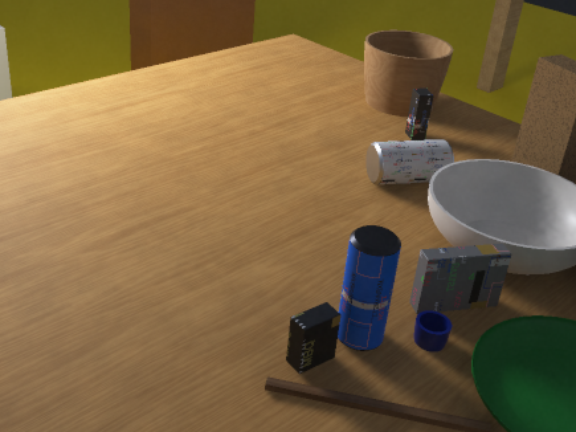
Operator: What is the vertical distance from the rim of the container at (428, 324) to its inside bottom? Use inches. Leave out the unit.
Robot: 1
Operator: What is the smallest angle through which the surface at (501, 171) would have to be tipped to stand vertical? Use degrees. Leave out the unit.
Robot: 9
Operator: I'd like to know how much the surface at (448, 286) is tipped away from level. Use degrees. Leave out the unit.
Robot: 90
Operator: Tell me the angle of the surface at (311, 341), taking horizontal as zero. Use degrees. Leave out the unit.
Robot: 90
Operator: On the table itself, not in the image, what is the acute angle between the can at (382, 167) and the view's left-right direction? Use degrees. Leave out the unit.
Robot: 14
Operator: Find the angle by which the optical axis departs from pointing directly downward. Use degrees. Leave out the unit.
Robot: 58
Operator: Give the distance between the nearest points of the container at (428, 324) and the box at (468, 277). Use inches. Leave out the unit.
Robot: 1
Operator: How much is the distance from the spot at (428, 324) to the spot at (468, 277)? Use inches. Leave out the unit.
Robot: 3
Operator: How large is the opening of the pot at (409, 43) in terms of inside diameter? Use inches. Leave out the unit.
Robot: 6
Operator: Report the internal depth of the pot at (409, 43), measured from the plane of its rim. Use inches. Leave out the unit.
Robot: 5
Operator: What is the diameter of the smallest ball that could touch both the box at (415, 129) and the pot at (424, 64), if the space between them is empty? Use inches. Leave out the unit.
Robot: 2
